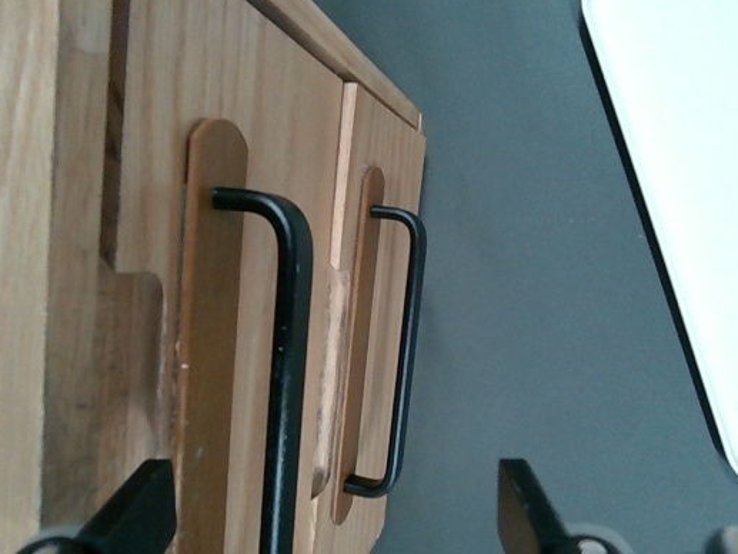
Estimate, in the real 3D scene, the distance from point [655, 109] to point [306, 293].
[A] 78 mm
[B] 635 mm
[C] 315 mm
[D] 157 mm
=> C
Does point [367, 272] fall at a range of less than 400 mm from the camera?
[A] No
[B] Yes
=> B
the depth at point [6, 436]?
[A] 126 mm
[B] 273 mm
=> A
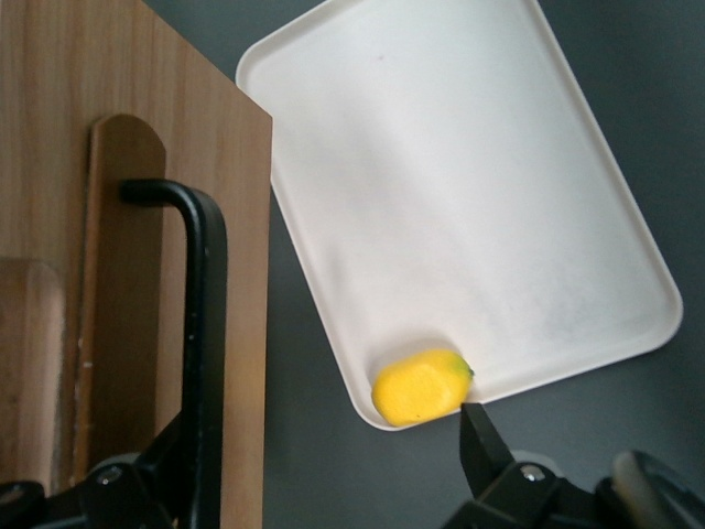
Estimate, in the real 3D scene, the distance from point [520, 260] to point [605, 138].
[A] 114 mm
[B] 74 mm
=> A
Does point [529, 171] fall at a range of less than 220 mm from the camera?
[A] Yes
[B] No
=> B
the depth at point [676, 463]?
[A] 2882 mm
[B] 312 mm
[C] 655 mm
[D] 1374 mm
=> B
